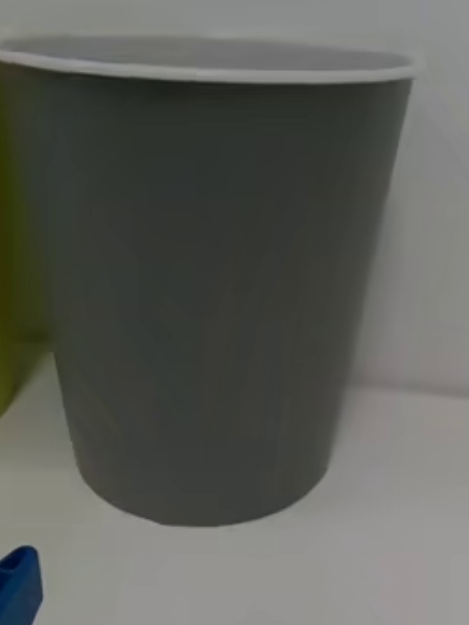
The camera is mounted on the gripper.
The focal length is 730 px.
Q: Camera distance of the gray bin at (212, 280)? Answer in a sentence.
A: In camera coordinates, the gray bin at (212, 280) has a depth of 0.319 m.
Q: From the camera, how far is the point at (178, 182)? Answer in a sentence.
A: From where the picture was taken, the point at (178, 182) is about 0.295 m away.
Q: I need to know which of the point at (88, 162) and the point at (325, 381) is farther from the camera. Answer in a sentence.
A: Between the point at (88, 162) and the point at (325, 381), the more distant from the lens is the point at (325, 381).
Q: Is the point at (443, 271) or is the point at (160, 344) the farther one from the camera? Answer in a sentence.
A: Between the point at (160, 344) and the point at (443, 271), the one that lies farther from the camera is the point at (443, 271).
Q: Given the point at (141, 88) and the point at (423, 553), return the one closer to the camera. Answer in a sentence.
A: Between the point at (141, 88) and the point at (423, 553), the lens is nearest to the point at (141, 88).
